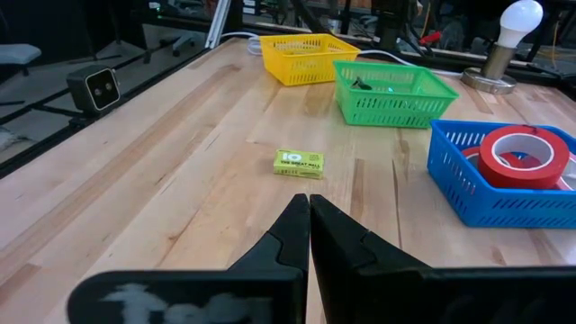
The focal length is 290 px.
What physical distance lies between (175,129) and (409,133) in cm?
30.8

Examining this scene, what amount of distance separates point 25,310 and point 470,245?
337 millimetres

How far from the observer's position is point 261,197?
283 millimetres

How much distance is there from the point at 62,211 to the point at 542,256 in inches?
16.36

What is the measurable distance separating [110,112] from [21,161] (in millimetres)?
114

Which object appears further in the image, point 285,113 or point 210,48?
point 210,48

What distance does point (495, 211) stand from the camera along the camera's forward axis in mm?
250

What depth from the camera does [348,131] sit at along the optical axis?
1.294ft

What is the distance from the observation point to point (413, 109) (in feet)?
1.280

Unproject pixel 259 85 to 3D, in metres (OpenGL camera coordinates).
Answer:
(-0.046, 0.128, -0.491)

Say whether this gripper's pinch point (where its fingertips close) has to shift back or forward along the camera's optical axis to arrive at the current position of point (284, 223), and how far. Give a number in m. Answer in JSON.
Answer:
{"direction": "back", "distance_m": 0.029}

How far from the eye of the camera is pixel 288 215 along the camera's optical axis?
8.7cm

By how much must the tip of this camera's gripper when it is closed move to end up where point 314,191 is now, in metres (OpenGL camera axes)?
(0.017, -0.011, -0.187)

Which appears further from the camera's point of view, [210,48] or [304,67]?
[210,48]

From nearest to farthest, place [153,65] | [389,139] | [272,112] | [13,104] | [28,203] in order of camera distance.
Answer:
[28,203], [389,139], [272,112], [13,104], [153,65]

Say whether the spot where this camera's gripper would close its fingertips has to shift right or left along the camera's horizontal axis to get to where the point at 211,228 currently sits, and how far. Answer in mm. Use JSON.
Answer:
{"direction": "left", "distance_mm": 75}

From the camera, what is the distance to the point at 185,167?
307mm

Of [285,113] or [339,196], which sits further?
[285,113]

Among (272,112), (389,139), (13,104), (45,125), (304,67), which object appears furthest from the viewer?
(13,104)

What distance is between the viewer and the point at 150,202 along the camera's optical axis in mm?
265

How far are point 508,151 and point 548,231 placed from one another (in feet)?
0.282

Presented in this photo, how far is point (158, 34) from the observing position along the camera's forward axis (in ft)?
11.149

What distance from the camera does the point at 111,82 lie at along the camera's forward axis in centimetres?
37.6

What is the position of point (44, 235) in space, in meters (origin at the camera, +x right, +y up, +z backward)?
(-0.192, -0.058, -0.230)

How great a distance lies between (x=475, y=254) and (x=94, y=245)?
1.027ft

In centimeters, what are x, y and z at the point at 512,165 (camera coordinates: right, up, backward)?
(20.8, -0.3, -26.8)

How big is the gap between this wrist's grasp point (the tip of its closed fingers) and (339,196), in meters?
0.189
